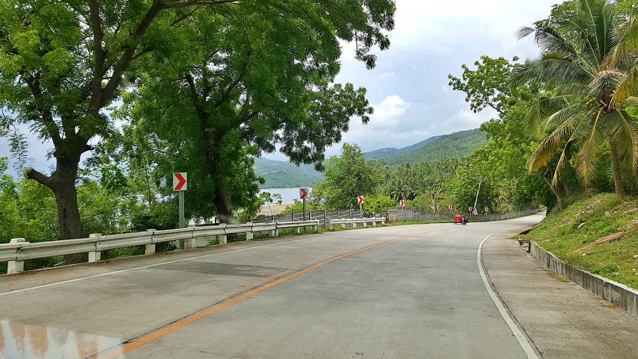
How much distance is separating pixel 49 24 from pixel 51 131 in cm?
292

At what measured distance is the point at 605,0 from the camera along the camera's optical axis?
15.4 meters

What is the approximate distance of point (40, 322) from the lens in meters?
4.99

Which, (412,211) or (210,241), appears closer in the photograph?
(210,241)

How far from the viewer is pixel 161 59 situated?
42.6 feet

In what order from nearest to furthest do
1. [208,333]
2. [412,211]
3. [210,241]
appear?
[208,333] → [210,241] → [412,211]

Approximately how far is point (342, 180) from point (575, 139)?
33.5 meters

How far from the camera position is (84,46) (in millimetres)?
13070

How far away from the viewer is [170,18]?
535 inches

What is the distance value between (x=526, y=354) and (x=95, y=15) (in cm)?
1236

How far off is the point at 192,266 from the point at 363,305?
16.7 ft

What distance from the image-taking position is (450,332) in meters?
5.06

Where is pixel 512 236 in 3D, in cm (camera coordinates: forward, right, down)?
(2622, 1294, 379)

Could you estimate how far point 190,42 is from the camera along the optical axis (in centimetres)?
1550

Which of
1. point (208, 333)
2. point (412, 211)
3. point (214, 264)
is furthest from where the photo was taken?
point (412, 211)

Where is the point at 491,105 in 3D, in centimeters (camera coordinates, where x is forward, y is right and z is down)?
(3203, 1401, -600)

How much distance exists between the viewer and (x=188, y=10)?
13.5m

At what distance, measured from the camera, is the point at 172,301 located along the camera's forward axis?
6141 mm

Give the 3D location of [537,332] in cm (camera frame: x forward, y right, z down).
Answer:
(524, 291, 204)

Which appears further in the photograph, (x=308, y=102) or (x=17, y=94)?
(x=308, y=102)

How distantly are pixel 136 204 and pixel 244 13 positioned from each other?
13408mm

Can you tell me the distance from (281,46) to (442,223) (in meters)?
46.7
